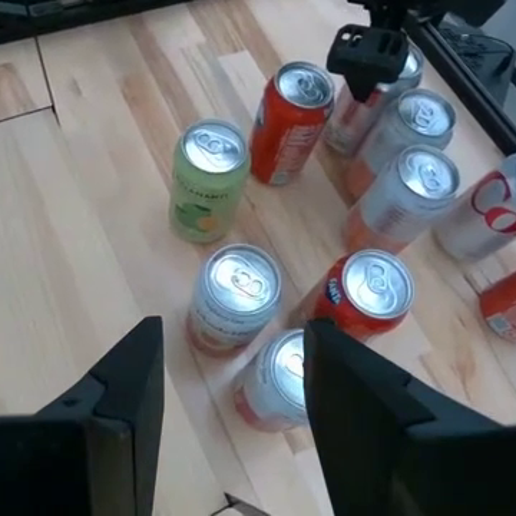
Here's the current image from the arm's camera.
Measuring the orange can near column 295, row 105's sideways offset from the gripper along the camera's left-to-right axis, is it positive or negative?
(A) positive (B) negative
(A) positive
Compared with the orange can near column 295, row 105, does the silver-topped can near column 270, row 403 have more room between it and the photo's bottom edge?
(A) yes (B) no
(B) no
